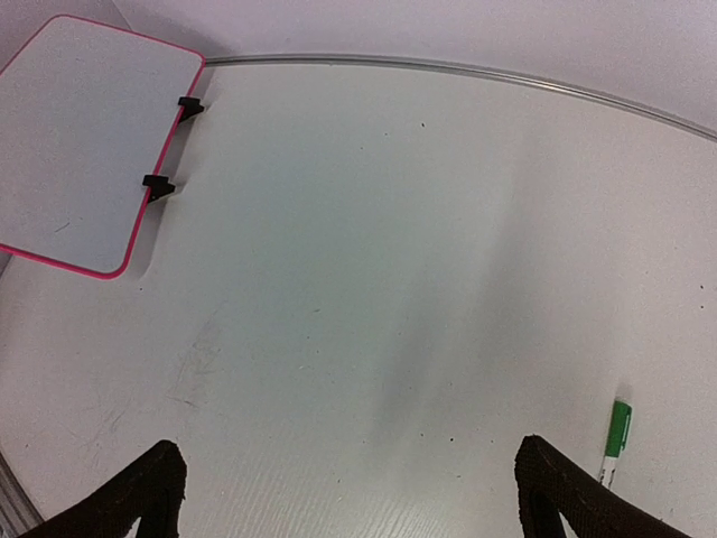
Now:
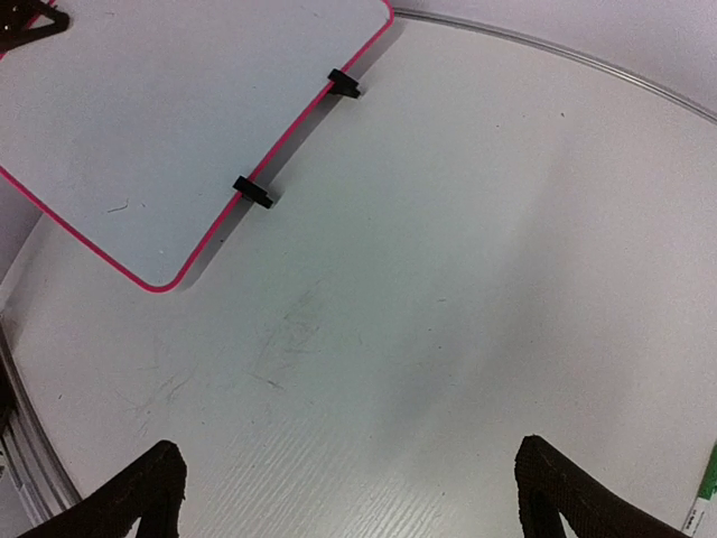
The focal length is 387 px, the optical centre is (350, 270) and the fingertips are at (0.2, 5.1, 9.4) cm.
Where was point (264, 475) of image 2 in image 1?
[206, 486]
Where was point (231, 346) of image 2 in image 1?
[154, 377]
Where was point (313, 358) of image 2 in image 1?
[218, 376]
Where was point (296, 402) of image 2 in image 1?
[209, 416]
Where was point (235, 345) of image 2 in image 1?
[157, 375]
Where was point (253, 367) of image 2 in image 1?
[173, 391]
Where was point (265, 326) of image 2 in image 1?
[178, 355]
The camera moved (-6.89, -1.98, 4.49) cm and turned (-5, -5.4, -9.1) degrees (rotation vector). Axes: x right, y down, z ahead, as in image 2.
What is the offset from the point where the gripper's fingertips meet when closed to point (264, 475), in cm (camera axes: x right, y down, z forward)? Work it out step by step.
In image 1: (206, 486)
Lens distortion: too large to triangulate
Estimated depth: about 26.5 cm
Right of the camera: about -6.6 cm
Down from the camera: about 15.9 cm
From the fingertips = (right, down, depth) - fingertips = (-6.6, 15.9, 26.5) - (0.2, 5.1, 9.4) = (-6.8, 10.8, 17.1) cm
Would closing now pinch that exact spot? no
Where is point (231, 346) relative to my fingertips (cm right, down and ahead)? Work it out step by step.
In image 1: (154, 377)
Lens distortion: too large to triangulate
Estimated depth: about 31.5 cm
Right of the camera: about -10.1 cm
Down from the camera: about 6.5 cm
From the fingertips = (right, down, depth) - fingertips = (-10.1, 6.5, 31.5) - (0.2, 5.1, 9.4) = (-10.3, 1.4, 22.1) cm
Would closing now pinch that exact spot? no
